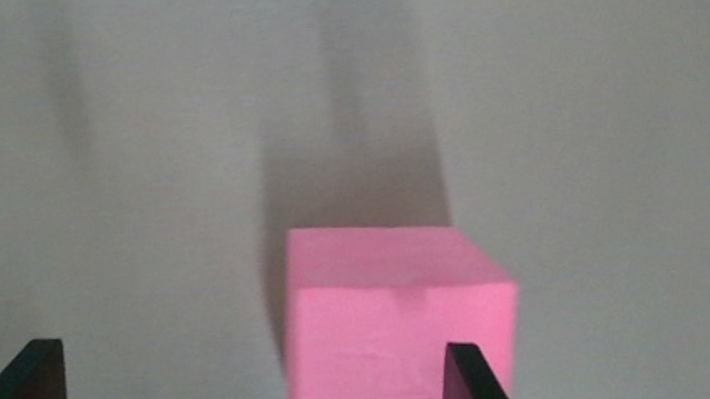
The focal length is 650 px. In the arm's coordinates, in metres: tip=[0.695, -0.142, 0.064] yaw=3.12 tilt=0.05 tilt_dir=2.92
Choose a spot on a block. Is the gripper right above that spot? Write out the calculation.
Block: at (379, 298)
Going straight down, the gripper lands at: (256, 288)
Offset right in the image ≈ 0.034 m
Offset up in the image ≈ 0.017 m
Image right, in the arm's axes = (cos(yaw), sin(yaw)) = (cos(3.12), sin(3.12)) = (-1.000, 0.022)
Image up, in the arm's axes = (-sin(yaw), cos(yaw)) = (-0.022, -1.000)
Move = offset right * image right + offset up * image up = 0.034 * (-1.000, 0.022) + 0.017 * (-0.022, -1.000) = (-0.034, -0.016) m
Target = tip + move = (0.695, -0.142) + (-0.034, -0.016) = (0.661, -0.158) m
Length of the move = sqrt((-0.034)^2 + (-0.016)^2) = 0.038 m
Lined up (within 0.02 m)? 0.038 >= 0.02, so no
